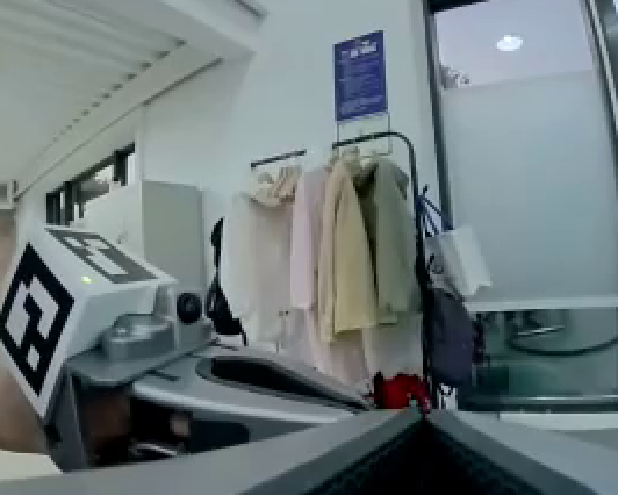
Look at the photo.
[request] I'd like to know the distance between pixel 268,207 and pixel 296,321. Answer in metres.
[reply] approx 0.58 m
[request] Is pixel 296,321 less than 4.4 m from the camera? (yes/no)
[reply] yes
[request] Determine the distance from pixel 435,361 to pixel 468,33. Answer in metres.
[reply] Approximately 1.78 m.
[request] How far is pixel 268,207 from me, looking through this camera in metres?
[reply] Maybe 1.74 m.
[request] How far back from the lens is pixel 468,33 in metres?
[reply] 1.68 m from the camera.
